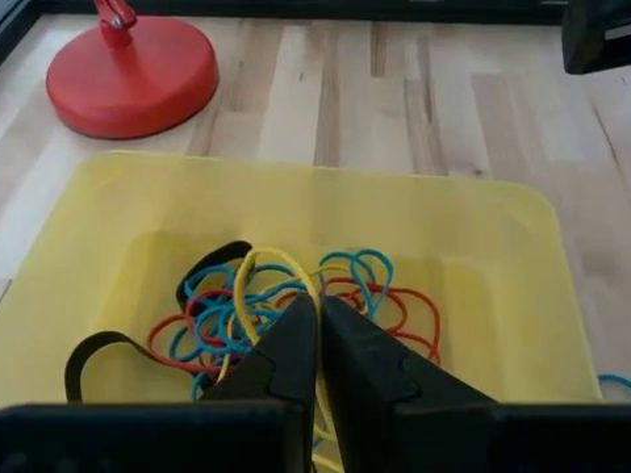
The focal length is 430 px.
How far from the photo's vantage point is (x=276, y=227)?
276 mm

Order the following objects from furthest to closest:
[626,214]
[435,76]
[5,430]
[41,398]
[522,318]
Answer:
[435,76], [626,214], [522,318], [41,398], [5,430]

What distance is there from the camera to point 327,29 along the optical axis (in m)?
0.432

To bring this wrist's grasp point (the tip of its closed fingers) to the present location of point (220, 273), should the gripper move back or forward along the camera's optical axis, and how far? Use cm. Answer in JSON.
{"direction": "forward", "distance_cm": 13.8}

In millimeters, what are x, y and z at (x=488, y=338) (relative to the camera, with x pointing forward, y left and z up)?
(249, -97, -58)

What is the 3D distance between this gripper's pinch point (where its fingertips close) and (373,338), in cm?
3.1

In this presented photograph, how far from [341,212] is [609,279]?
170 millimetres

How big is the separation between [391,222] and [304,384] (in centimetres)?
20.6

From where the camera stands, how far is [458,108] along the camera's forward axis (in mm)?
365

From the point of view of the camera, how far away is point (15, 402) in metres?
0.191

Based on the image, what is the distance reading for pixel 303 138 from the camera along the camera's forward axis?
0.340 metres

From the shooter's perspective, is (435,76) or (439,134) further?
(435,76)

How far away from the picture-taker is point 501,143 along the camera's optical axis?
342 mm

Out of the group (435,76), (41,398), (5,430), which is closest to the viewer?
(5,430)

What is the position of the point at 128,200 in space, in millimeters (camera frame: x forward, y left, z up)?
(262, 120, 23)

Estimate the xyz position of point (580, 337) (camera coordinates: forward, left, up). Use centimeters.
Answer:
(18.3, -10.8, -4.1)

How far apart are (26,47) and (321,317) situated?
48.1 cm

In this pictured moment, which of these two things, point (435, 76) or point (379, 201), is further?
point (435, 76)

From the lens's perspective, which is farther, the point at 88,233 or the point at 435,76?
the point at 435,76

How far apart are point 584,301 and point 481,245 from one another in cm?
6.7

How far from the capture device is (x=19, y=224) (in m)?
0.284

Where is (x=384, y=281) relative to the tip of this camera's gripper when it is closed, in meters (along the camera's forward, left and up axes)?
(0.155, -0.041, -0.008)

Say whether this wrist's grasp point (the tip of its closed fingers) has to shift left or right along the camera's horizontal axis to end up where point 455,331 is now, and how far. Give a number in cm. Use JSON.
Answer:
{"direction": "right", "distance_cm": 7.9}

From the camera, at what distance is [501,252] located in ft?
0.865

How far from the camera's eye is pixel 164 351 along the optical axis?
23.3cm

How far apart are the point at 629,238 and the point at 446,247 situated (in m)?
0.124

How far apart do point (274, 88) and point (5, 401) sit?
0.993 ft
